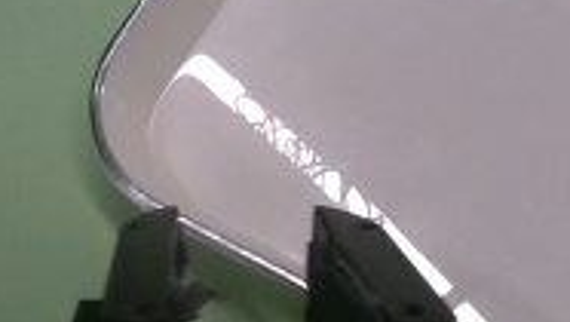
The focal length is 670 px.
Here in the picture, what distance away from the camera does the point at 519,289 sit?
0.14 meters

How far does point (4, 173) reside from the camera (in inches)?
6.20

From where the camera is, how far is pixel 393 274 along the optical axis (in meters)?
0.08

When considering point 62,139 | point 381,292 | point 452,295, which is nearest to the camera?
point 381,292

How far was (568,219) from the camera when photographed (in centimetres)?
14.6

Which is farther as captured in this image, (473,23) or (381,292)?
(473,23)

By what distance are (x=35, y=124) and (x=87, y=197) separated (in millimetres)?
26

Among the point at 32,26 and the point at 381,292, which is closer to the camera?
the point at 381,292

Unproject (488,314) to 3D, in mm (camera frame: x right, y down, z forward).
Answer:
(41, 31, 139)

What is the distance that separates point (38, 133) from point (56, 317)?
48 mm

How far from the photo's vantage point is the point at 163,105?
6.52 inches

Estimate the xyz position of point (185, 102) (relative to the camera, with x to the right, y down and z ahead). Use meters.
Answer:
(-0.025, -0.014, 0.166)

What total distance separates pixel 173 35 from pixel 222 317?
0.247ft

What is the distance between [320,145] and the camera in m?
0.16

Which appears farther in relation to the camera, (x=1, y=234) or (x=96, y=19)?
(x=96, y=19)

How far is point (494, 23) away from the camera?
168mm

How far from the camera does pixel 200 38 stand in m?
0.17

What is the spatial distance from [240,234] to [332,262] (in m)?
0.06

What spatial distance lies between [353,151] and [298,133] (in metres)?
0.01

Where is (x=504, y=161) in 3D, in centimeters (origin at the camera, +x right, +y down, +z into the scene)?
(4.7, 0.0, 15.3)

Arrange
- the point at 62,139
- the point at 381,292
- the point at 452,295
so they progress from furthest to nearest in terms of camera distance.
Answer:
the point at 62,139 → the point at 452,295 → the point at 381,292

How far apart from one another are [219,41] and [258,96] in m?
0.02

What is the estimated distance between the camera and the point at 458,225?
14.7 centimetres
